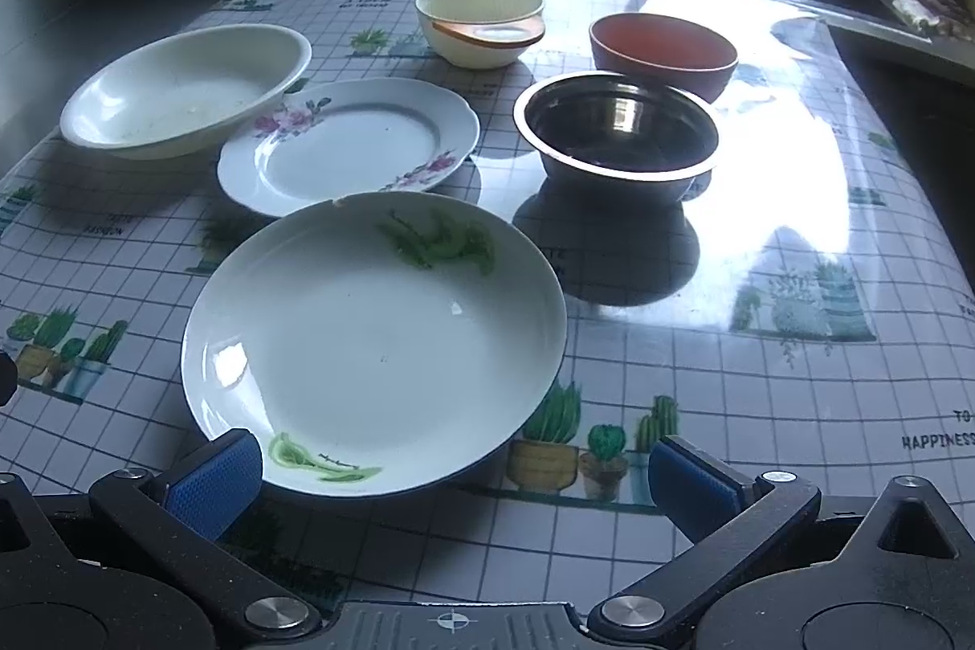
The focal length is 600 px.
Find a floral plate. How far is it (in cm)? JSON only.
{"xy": [349, 144], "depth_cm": 40.9}
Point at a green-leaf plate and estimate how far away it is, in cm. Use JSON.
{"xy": [373, 337], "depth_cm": 29.3}
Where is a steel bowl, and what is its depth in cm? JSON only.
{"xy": [618, 132], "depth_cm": 38.2}
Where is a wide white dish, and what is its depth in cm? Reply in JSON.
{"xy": [185, 87], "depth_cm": 51.1}
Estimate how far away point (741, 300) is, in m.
0.301
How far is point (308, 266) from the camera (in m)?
0.314
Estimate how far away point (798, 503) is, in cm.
7.7
